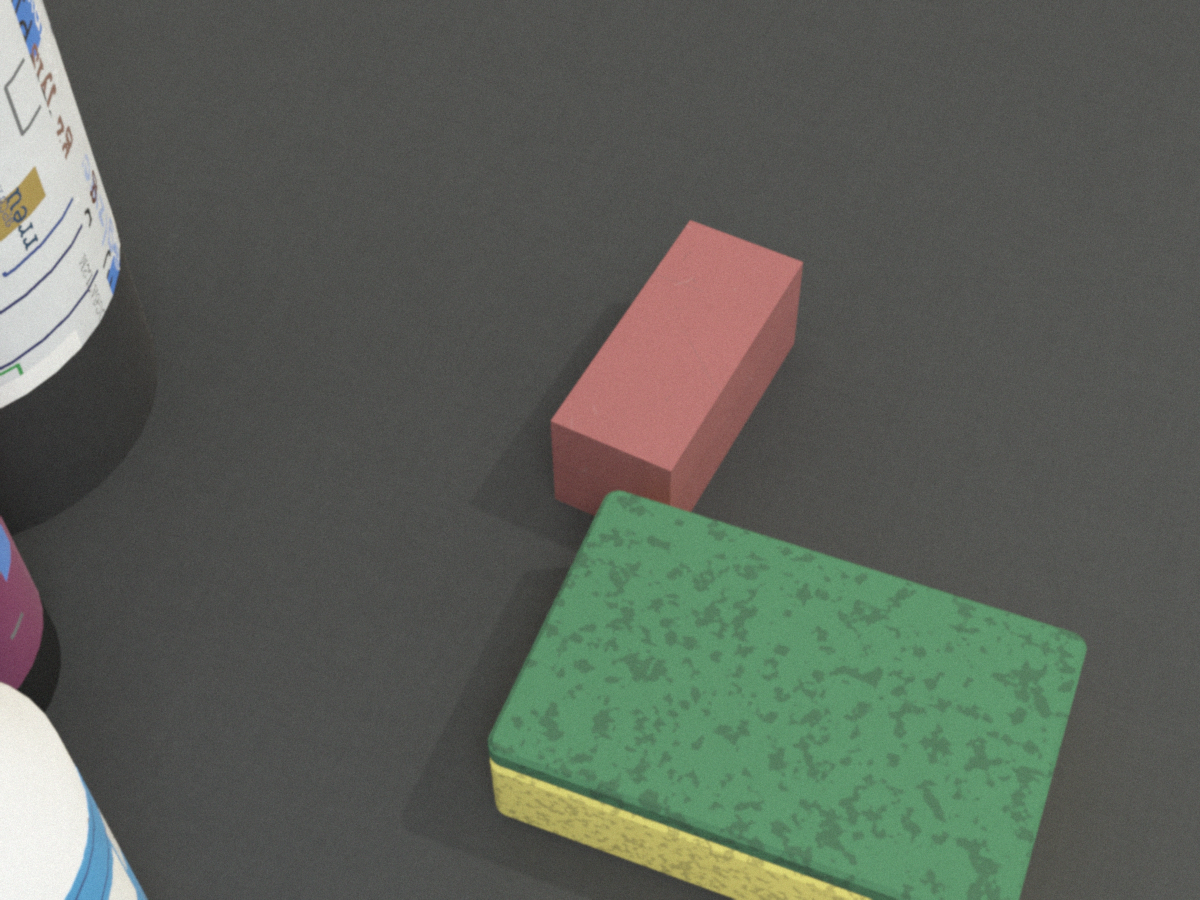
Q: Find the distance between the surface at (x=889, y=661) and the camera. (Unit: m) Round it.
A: 0.34 m
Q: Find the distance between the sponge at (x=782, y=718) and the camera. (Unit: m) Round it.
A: 0.34 m
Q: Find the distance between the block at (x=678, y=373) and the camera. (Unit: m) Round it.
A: 0.39 m
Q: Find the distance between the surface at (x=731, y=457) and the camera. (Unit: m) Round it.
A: 0.41 m
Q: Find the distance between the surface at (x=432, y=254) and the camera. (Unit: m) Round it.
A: 0.45 m
